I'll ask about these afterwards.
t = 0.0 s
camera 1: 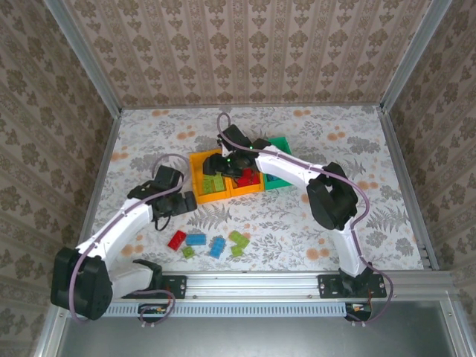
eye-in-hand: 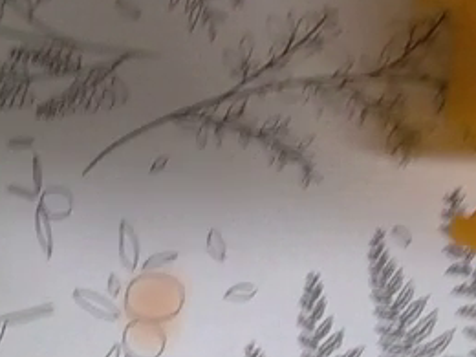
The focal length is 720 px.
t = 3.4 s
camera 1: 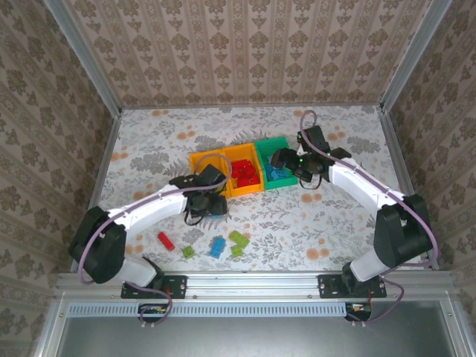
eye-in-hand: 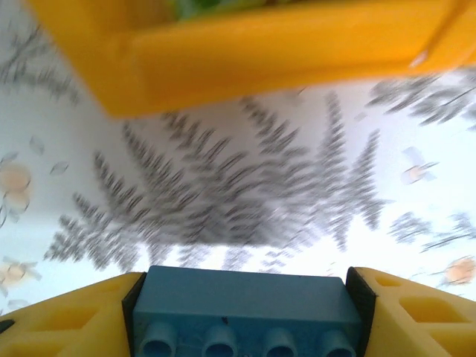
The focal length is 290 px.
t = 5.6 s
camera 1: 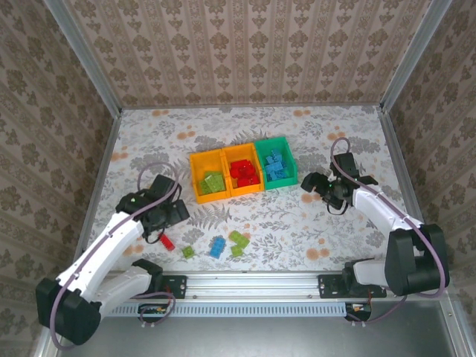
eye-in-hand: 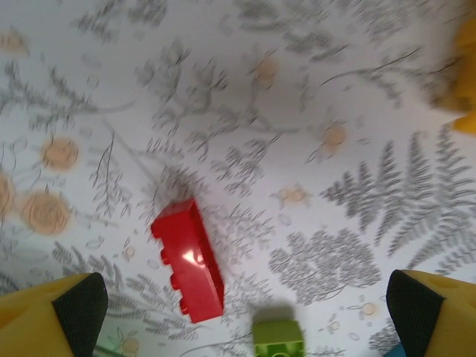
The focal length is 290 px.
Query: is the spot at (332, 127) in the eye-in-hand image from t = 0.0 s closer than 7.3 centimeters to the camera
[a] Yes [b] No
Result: [b] No
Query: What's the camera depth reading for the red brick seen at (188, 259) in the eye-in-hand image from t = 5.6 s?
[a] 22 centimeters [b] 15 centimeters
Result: [b] 15 centimeters
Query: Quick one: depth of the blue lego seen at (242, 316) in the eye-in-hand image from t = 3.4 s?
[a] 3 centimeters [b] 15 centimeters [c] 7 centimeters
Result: [c] 7 centimeters
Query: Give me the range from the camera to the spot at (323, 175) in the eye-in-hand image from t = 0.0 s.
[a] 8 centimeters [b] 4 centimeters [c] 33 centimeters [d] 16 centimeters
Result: [d] 16 centimeters
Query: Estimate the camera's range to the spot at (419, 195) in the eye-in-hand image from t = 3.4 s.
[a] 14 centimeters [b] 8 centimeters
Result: [a] 14 centimeters
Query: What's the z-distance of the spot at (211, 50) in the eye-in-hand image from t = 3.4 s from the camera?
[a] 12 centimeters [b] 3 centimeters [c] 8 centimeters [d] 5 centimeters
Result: [c] 8 centimeters
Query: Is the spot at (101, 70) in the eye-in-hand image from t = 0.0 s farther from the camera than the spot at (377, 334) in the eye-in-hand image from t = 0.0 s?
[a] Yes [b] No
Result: [b] No
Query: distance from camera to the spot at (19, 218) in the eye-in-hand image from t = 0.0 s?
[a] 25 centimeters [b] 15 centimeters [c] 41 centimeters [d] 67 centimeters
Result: [b] 15 centimeters
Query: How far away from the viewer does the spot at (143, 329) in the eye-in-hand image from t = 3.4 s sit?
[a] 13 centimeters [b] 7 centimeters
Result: [b] 7 centimeters
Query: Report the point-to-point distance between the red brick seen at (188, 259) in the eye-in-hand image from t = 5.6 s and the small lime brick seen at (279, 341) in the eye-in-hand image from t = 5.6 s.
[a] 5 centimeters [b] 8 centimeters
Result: [b] 8 centimeters
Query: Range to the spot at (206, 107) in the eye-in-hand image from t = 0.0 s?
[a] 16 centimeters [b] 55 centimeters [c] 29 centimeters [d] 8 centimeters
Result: [a] 16 centimeters
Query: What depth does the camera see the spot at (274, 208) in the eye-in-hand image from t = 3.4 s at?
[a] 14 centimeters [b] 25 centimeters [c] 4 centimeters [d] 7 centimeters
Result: [a] 14 centimeters
